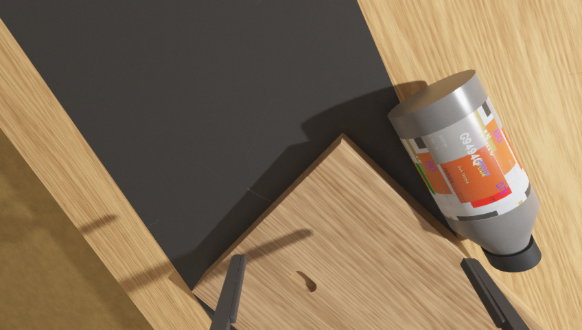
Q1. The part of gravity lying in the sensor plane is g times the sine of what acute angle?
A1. roughly 23 deg

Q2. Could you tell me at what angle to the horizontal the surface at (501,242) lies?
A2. roughly 30 deg

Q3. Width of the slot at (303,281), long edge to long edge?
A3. roughly 13 millimeters

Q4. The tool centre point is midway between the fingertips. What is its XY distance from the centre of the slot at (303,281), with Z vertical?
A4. roughly 88 millimeters

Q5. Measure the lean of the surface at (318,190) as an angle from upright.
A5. roughly 90 deg

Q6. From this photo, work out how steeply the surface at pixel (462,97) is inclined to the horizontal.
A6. roughly 23 deg

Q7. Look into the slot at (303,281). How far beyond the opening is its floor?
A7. roughly 7 millimeters

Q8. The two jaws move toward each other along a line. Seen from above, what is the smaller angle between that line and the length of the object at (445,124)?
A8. roughly 56 deg

